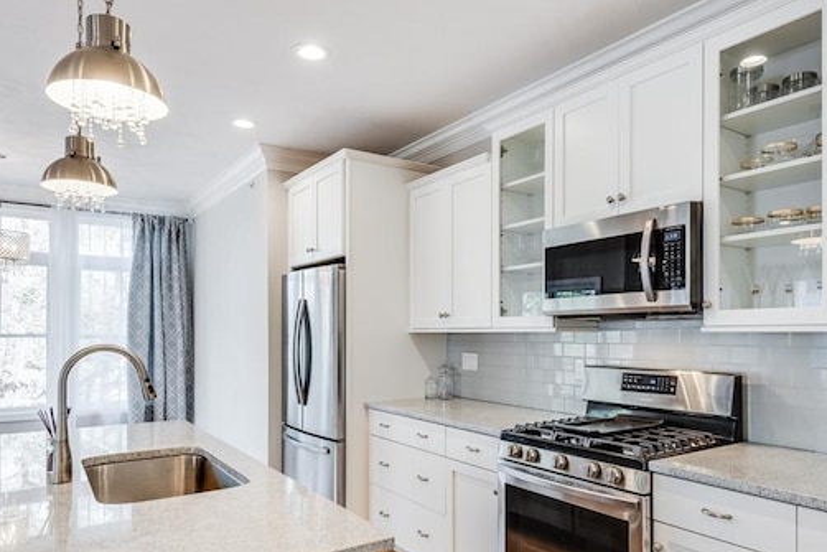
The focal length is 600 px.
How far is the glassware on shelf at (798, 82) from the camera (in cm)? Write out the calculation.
Opposite edges: (781, 87), (818, 75)
Actual size ≈ 13.5 cm
Apparent size = √((818 - 781)² + (87 - 75)²) = 39 px
Depth = focal length · actual size / apparent size = 600 · 13.5 / 39 = 207.7 cm
